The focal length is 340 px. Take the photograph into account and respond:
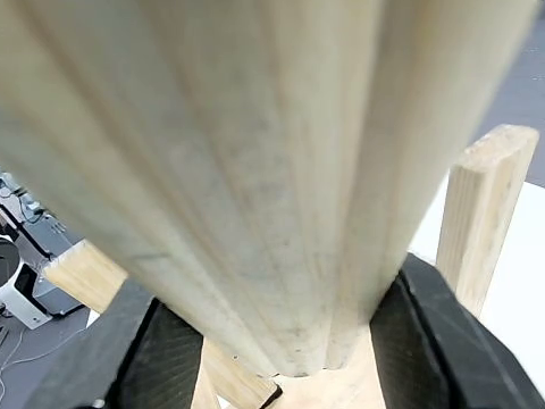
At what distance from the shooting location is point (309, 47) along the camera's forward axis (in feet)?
0.121

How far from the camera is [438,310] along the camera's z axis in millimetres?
60

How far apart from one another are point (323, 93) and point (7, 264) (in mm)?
490

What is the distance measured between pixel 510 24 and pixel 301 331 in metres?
0.065

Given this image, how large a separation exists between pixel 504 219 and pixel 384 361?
0.400 feet

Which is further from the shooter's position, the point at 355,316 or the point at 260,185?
the point at 355,316

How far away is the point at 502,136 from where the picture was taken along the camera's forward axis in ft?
0.485

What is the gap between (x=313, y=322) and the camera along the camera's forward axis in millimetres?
74

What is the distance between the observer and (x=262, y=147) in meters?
0.044

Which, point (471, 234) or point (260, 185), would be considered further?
point (471, 234)

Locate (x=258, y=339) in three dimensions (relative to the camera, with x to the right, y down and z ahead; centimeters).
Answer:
(-0.3, 3.2, 7.9)

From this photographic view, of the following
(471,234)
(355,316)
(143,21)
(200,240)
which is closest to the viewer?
(143,21)

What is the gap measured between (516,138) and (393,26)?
140mm

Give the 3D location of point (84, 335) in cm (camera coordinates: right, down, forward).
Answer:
(-3.4, 2.4, 6.3)

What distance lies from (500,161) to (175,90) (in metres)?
0.140

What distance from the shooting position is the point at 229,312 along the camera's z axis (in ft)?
0.227

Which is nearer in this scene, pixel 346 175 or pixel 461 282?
pixel 346 175

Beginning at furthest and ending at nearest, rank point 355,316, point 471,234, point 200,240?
point 471,234
point 355,316
point 200,240

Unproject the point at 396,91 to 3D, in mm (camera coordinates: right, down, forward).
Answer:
(15, -13, 41)

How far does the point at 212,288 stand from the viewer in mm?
63

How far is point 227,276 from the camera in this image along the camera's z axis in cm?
6.1

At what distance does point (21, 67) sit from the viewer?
0.122 ft

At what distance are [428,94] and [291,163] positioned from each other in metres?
0.018
